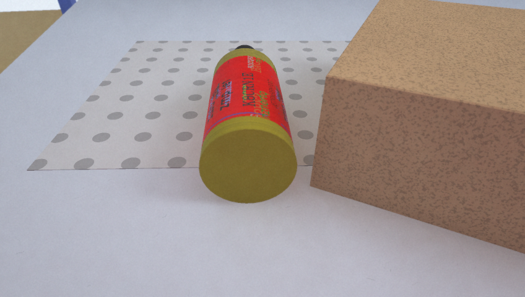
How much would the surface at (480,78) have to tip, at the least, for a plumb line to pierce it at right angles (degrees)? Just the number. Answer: 0
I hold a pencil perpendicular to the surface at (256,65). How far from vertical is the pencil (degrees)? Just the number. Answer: 17
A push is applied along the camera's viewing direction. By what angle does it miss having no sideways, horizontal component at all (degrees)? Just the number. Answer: 53
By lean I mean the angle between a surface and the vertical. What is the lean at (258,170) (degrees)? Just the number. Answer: 0
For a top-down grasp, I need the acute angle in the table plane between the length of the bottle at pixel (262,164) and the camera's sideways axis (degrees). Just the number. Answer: 87
